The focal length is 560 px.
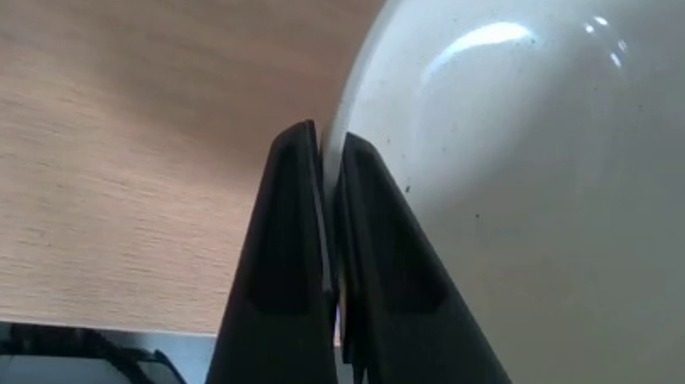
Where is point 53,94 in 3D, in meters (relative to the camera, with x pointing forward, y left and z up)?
(0.144, 0.079, 0.027)

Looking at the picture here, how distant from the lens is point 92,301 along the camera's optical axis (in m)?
0.15

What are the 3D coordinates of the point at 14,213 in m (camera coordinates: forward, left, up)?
(0.138, 0.086, -0.006)

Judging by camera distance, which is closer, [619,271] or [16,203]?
[16,203]

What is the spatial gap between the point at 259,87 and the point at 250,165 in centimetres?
2.7

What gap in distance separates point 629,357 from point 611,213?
0.151ft

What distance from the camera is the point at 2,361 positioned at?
605mm

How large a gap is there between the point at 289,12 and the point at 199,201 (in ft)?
0.25

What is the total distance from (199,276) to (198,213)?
0.02m

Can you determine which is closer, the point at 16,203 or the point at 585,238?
the point at 16,203

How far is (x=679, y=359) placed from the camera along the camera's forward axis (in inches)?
7.38

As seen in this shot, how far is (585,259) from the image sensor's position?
0.632 feet

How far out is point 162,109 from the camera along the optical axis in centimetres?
16.6

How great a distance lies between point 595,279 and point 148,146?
15.1 cm

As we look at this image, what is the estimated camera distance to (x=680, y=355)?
188mm

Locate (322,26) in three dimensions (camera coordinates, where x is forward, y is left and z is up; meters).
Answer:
(0.208, 0.008, 0.063)

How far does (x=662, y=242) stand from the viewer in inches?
7.68

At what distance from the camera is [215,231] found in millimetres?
179

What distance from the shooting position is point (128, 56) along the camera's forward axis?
0.16 meters
